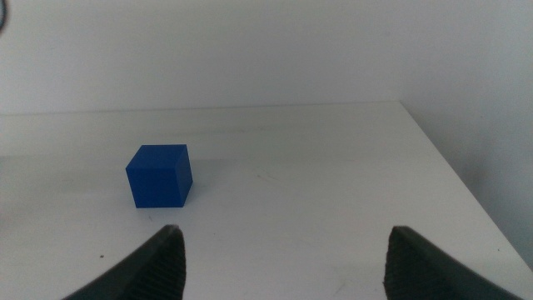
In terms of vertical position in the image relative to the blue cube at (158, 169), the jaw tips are further down.
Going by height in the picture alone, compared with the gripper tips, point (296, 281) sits lower.
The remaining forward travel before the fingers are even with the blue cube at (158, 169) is 25.5 cm.
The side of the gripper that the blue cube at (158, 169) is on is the left.
